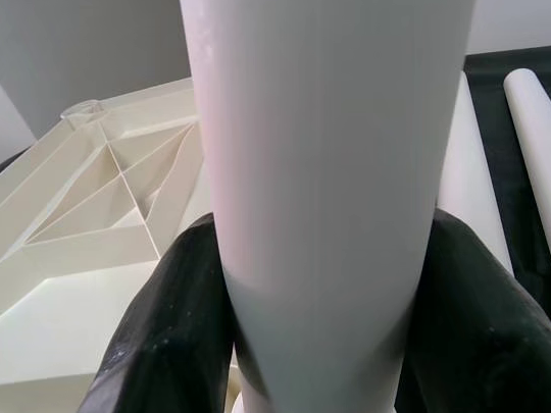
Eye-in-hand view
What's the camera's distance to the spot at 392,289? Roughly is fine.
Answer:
Roughly 6 centimetres
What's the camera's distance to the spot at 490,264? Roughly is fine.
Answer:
Roughly 6 centimetres
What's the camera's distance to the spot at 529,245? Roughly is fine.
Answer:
Roughly 22 centimetres
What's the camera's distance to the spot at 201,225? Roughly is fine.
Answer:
Roughly 7 centimetres
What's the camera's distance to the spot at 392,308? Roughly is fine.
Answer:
Roughly 6 centimetres
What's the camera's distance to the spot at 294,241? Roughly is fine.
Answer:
Roughly 6 centimetres
